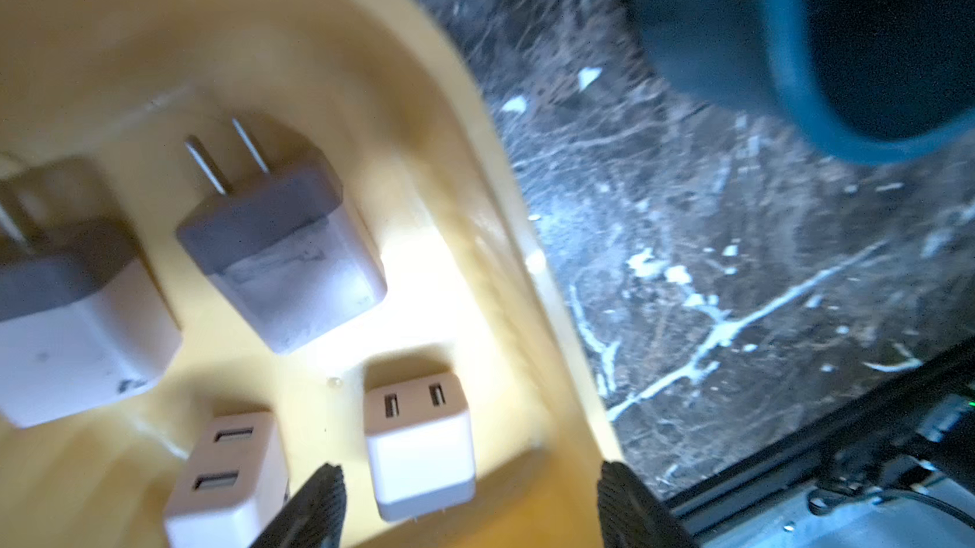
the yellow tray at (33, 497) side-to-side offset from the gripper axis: left: 5 in
